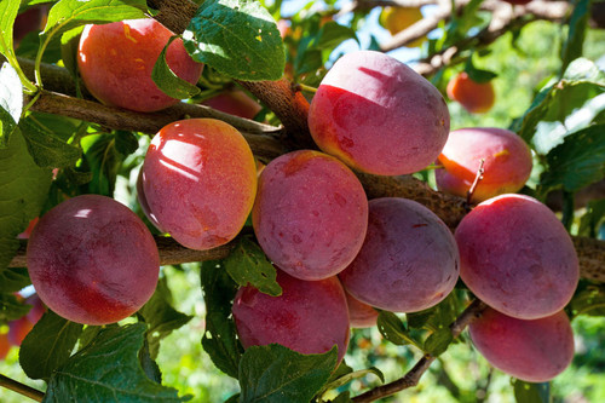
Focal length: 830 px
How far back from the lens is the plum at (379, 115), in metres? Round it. The camera is 0.35 metres from the plum at (379, 115).
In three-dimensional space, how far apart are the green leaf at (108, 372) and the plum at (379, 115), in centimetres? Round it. I get 15 centimetres.
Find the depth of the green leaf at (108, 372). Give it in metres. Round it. Maybe 0.30 metres.
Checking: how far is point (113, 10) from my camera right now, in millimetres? About 315 millimetres.
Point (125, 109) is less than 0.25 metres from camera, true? nope
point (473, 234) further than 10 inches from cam yep
